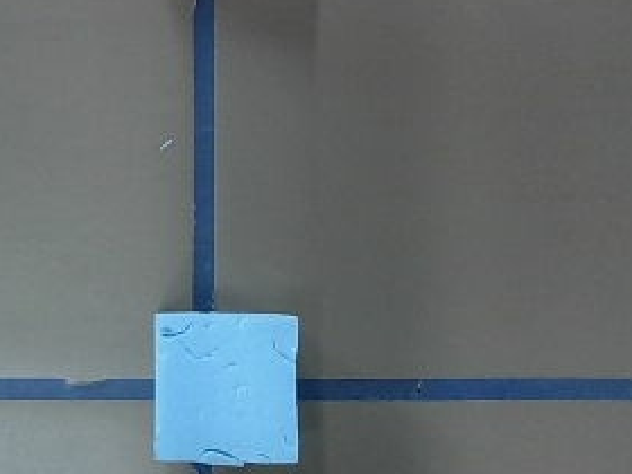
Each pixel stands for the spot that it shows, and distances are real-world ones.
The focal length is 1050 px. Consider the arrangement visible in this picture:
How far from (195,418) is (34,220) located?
127mm

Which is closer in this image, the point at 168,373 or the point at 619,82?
the point at 168,373

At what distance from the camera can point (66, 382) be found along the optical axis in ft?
1.556

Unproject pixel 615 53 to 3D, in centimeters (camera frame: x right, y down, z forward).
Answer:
(13.6, -8.4, 51.5)

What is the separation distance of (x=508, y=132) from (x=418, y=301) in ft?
0.291

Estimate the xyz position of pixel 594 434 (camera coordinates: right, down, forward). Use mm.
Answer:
(129, 93, 508)

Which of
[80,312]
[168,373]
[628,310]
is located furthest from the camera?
[628,310]

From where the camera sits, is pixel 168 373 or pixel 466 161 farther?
pixel 466 161

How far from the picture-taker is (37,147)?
477mm

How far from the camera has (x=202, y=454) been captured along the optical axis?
42.2 centimetres

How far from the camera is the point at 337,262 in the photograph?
0.494 m

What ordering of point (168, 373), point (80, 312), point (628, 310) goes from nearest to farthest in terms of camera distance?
point (168, 373)
point (80, 312)
point (628, 310)

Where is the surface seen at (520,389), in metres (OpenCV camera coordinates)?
(0.094, 0.071, 0.503)

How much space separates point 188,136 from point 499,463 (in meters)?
0.211

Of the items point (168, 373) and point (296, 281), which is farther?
point (296, 281)

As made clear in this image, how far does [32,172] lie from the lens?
47.6 cm

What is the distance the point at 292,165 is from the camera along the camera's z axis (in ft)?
1.616

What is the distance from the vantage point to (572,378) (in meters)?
0.507

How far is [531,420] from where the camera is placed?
1.653ft

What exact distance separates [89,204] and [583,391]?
0.808 feet

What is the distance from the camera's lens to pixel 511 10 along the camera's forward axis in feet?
1.670

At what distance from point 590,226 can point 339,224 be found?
116mm

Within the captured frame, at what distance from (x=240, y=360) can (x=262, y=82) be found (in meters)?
0.139
